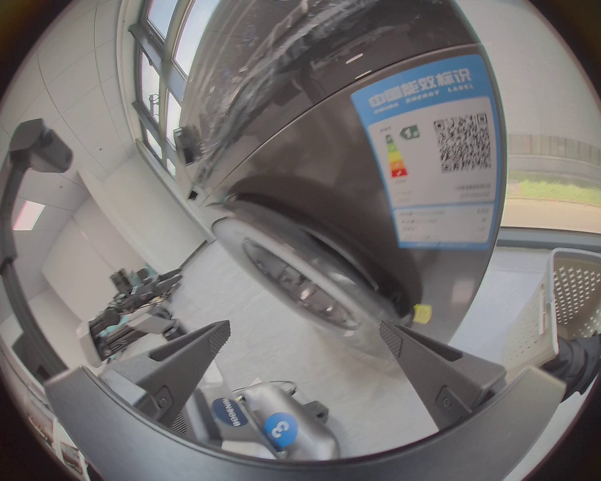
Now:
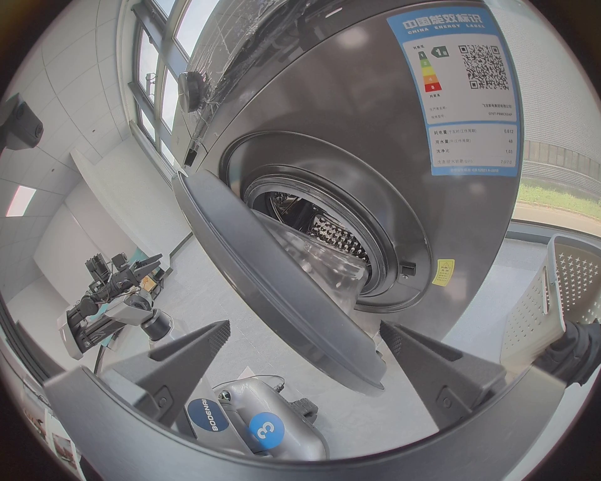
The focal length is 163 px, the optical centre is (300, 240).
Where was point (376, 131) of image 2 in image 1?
[346, 209]
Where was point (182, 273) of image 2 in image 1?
[190, 288]
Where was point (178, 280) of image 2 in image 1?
[187, 294]
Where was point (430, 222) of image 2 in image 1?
[404, 278]
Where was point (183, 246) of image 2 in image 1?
[190, 261]
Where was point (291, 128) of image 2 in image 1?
[275, 196]
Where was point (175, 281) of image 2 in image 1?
[184, 295]
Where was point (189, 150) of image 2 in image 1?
[191, 191]
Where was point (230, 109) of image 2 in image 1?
[221, 170]
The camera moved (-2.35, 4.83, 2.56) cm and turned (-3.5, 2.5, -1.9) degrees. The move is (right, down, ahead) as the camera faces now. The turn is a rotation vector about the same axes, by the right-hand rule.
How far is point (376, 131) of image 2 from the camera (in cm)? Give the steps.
Same point in image 1: (346, 209)
Lens distortion: too large to triangulate
Depth ≈ 9.8 cm
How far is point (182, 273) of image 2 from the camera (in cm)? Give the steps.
Same point in image 1: (190, 288)
Lens distortion: too large to triangulate
Depth ≈ 206.4 cm
